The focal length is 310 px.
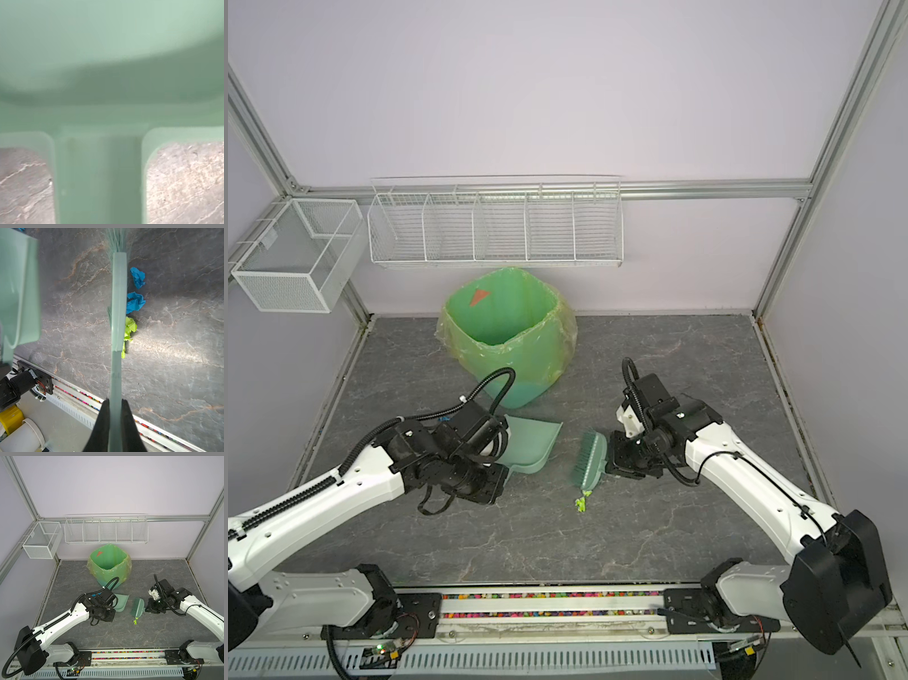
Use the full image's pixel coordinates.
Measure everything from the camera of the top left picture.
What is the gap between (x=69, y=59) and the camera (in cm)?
12.6

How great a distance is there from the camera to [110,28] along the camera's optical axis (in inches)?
4.91

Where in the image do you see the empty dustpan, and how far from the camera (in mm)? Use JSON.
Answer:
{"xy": [99, 5], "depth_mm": 126}

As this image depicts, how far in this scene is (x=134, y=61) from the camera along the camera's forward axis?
12.3 cm

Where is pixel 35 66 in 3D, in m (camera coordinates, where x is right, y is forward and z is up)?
(-0.029, 0.127, 0.015)

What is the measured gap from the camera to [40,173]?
0.20 meters

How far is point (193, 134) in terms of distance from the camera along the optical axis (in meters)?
0.08

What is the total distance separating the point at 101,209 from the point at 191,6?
0.254 ft

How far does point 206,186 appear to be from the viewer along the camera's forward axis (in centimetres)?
21.6

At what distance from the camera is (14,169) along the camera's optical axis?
0.651 ft

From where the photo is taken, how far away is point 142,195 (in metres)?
0.09

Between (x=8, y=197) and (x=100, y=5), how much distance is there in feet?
0.42

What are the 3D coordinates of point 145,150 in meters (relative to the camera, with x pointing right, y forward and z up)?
(0.010, 0.085, -0.010)

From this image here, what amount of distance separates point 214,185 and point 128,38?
0.452 ft
